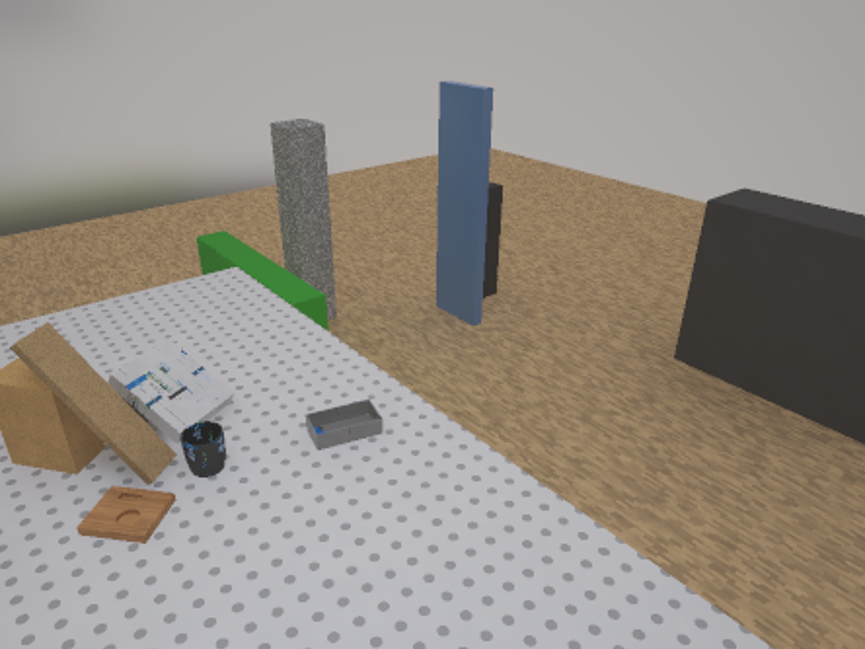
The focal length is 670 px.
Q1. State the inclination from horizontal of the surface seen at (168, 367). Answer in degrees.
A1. 30 degrees

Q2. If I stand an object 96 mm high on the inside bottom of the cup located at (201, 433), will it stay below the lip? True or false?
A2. false

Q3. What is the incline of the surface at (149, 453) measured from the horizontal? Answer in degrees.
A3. 52 degrees

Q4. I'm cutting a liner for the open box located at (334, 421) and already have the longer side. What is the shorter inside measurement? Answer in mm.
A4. 56 mm

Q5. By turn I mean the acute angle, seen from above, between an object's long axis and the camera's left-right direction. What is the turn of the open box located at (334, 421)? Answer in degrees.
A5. 25 degrees

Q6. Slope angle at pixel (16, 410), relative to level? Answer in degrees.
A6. 90 degrees

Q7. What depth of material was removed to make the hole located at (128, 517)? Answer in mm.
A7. 7 mm

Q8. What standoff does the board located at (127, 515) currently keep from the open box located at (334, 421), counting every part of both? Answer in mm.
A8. 208 mm

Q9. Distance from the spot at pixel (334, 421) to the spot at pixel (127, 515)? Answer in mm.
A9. 327 mm

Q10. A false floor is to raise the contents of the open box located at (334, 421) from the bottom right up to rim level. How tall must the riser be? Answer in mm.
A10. 26 mm

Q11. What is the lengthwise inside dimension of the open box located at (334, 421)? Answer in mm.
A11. 102 mm

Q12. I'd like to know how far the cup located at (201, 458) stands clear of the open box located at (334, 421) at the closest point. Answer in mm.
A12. 127 mm

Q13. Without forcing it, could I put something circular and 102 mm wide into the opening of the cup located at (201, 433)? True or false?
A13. false

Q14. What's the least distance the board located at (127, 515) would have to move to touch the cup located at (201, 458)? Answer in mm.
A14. 48 mm

